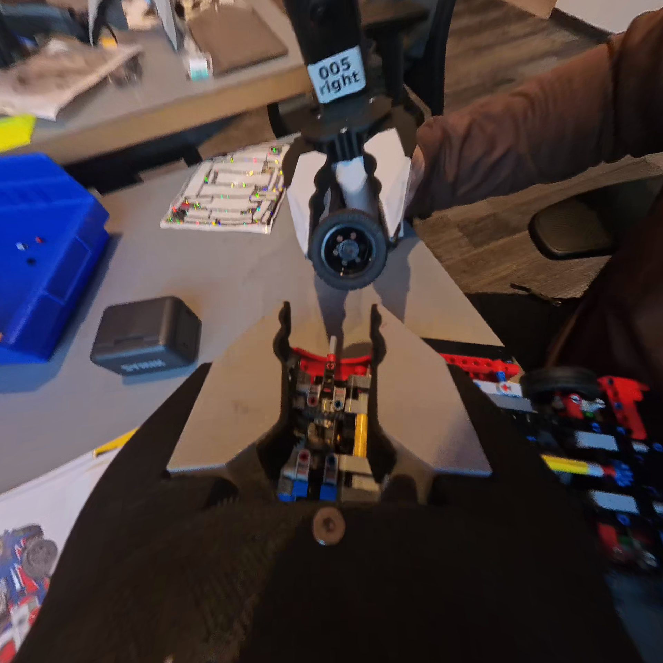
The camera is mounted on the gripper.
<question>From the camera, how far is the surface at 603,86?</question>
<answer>10.1 inches.</answer>
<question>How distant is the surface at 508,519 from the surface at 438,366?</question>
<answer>1.8 inches.</answer>
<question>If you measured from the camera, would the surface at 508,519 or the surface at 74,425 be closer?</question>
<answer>The surface at 508,519.</answer>
